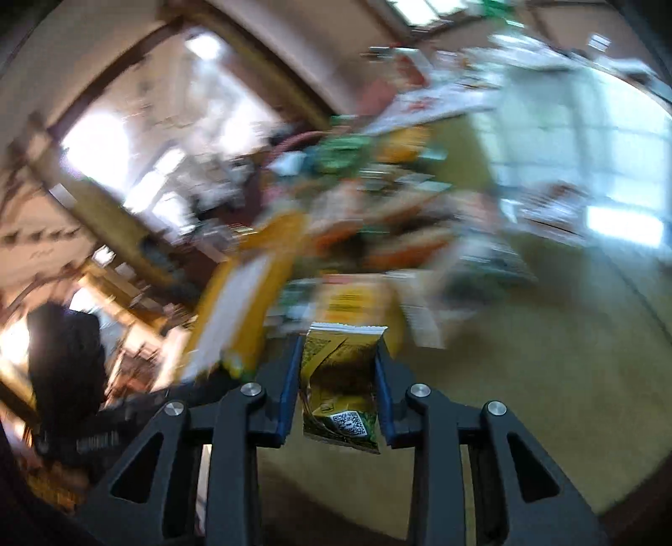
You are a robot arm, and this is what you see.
The point at (145, 112) is how far from the camera, in metres? Leave out the unit.
1.645

Which is the more distant of the point at (478, 377) and the point at (263, 112)?
point at (263, 112)

How far do you reckon the point at (219, 217) is from the point at (444, 179), in metres? Leave out the unit.
1.412

